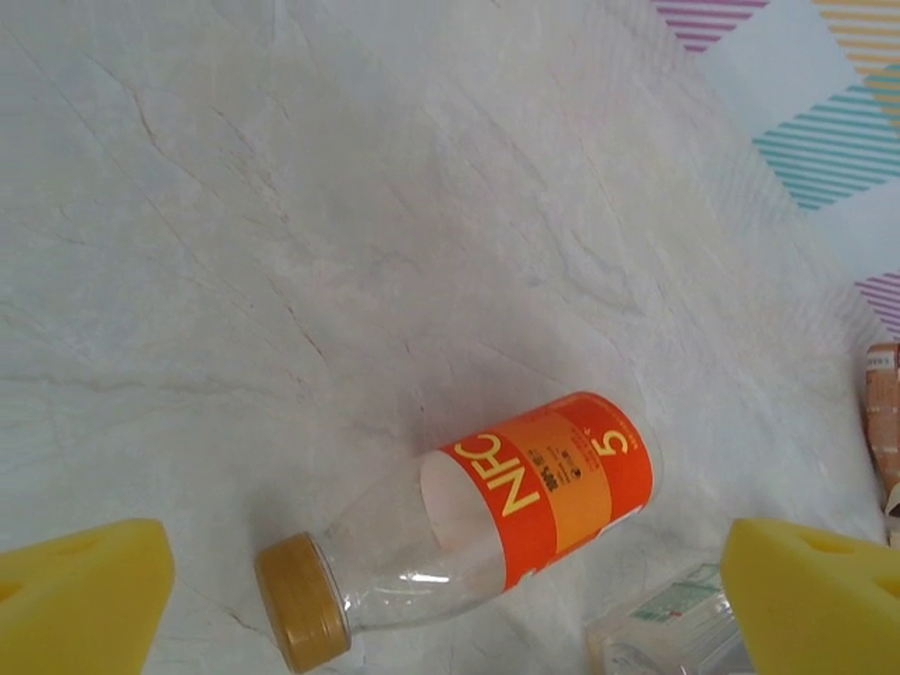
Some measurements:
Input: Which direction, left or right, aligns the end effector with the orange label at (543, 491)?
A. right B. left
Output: A
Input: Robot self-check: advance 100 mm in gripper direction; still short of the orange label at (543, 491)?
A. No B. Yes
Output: A
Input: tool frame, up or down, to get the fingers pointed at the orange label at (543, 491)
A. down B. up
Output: A
